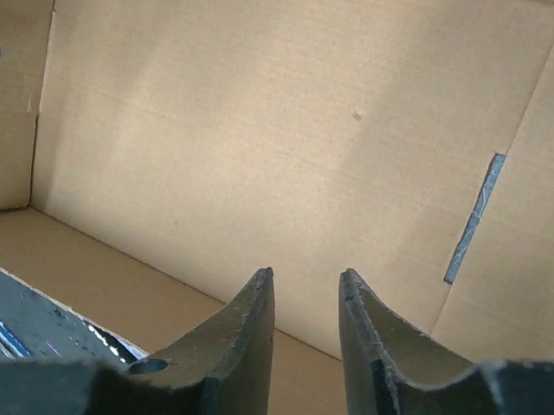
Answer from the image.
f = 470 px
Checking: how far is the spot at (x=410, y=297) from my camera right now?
210 millimetres
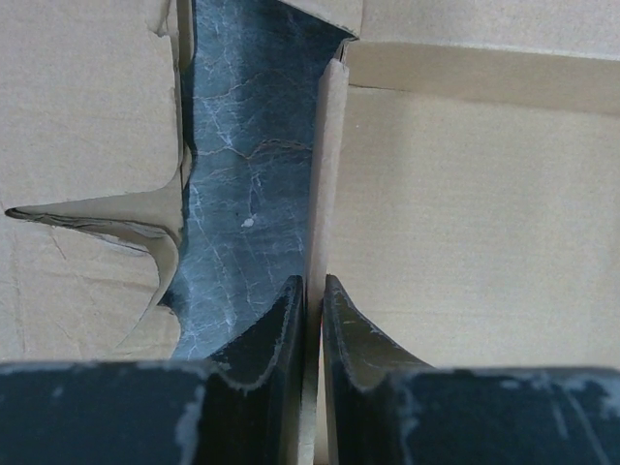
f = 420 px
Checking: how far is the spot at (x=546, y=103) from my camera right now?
173 millimetres
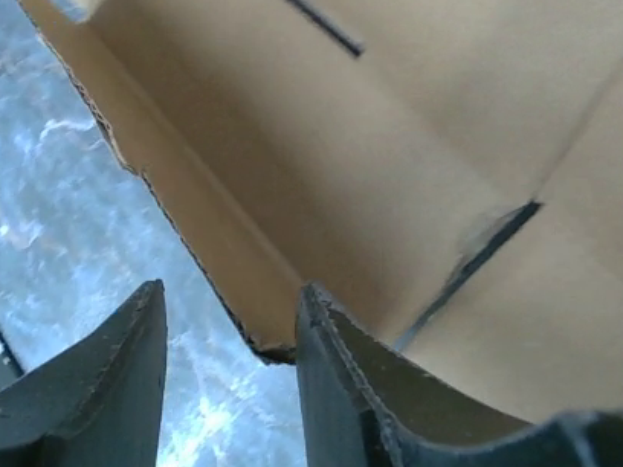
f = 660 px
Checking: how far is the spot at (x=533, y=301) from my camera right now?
171 millimetres
